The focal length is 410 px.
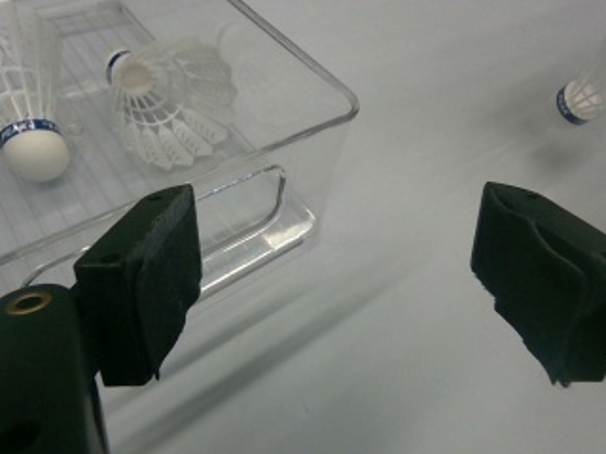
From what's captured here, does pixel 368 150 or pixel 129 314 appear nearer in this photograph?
pixel 129 314

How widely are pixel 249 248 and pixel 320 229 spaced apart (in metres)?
0.038

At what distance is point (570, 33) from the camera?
0.393 m

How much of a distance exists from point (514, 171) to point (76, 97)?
0.272m

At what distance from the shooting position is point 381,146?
256 mm

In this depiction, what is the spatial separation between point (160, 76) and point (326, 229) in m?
0.130

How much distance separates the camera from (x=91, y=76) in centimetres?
25.9

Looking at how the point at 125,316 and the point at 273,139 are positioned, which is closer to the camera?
the point at 125,316

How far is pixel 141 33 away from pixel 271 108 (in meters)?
0.121

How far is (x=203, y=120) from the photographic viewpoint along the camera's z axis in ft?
0.760

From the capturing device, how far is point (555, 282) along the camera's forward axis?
0.250ft

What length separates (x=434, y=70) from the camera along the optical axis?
317 millimetres

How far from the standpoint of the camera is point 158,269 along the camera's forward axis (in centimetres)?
7.9

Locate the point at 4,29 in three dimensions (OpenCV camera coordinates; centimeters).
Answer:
(-13.7, -9.1, 18.9)

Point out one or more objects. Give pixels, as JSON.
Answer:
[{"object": "clear tray", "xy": [324, 104]}]

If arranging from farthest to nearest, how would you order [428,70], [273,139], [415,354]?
[428,70], [273,139], [415,354]

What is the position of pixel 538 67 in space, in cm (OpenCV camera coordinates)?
(20.0, -13.6, 34.3)

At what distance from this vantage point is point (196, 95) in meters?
0.230
